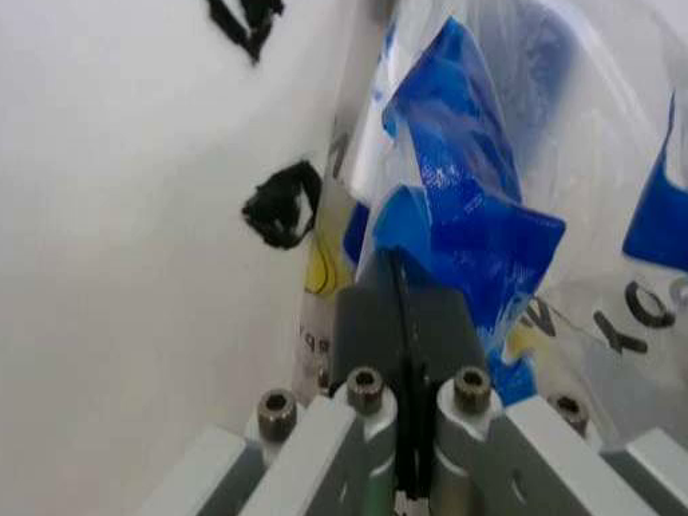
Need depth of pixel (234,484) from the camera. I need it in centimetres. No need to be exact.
Close to 8 cm.
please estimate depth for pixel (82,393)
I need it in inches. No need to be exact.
It's 15 in away.
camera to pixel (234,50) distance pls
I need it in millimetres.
The depth is 298 mm.
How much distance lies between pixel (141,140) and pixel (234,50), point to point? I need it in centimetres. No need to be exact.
Estimated: 8 cm.
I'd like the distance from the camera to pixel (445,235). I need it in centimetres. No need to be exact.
Depth: 14 cm.
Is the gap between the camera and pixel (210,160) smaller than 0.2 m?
No.
